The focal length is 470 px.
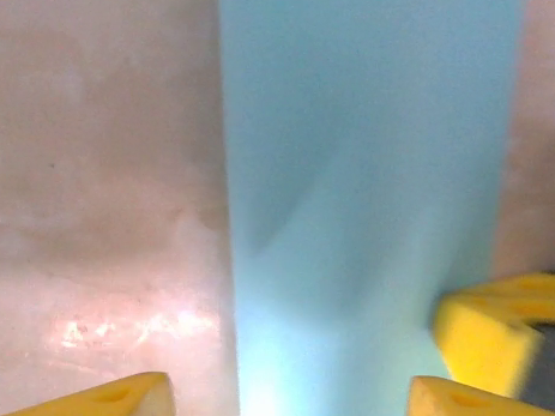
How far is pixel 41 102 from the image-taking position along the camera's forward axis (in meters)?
0.10

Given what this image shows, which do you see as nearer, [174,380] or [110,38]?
[110,38]

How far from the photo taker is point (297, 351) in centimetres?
14.1

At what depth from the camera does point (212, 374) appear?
13.5 cm

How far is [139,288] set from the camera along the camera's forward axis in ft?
0.40

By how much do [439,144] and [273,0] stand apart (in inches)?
2.34

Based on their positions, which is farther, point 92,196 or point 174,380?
point 174,380

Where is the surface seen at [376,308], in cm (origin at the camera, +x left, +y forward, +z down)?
(-3.1, 14.3, 3.1)

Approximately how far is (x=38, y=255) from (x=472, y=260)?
12.4 centimetres

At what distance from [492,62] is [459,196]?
0.04 metres

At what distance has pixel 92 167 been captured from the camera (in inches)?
4.32

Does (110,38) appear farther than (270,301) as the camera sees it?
No

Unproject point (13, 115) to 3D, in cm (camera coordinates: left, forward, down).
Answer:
(5.7, 10.2, -2.0)

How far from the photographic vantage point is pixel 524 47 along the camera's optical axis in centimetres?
13.0

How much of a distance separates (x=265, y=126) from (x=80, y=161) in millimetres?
44

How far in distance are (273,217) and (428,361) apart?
7.8 cm

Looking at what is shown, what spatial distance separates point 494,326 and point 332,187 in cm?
5.6

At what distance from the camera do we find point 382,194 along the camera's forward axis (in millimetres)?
132

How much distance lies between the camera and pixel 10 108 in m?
0.10

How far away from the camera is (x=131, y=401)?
0.251 feet

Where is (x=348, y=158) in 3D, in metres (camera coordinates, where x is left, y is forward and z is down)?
(-0.019, 0.126, -0.013)
